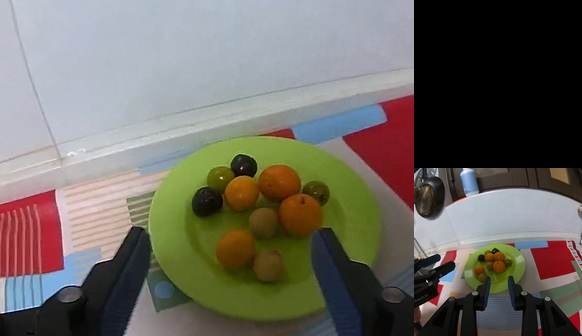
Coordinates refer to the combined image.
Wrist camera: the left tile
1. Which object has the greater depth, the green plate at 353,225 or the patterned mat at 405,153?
patterned mat
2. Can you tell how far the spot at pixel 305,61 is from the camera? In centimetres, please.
35.7
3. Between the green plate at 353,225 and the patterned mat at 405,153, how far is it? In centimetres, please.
16.4
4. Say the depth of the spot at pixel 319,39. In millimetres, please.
342
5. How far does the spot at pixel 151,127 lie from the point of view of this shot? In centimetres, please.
34.7
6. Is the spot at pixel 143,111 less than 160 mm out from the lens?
no
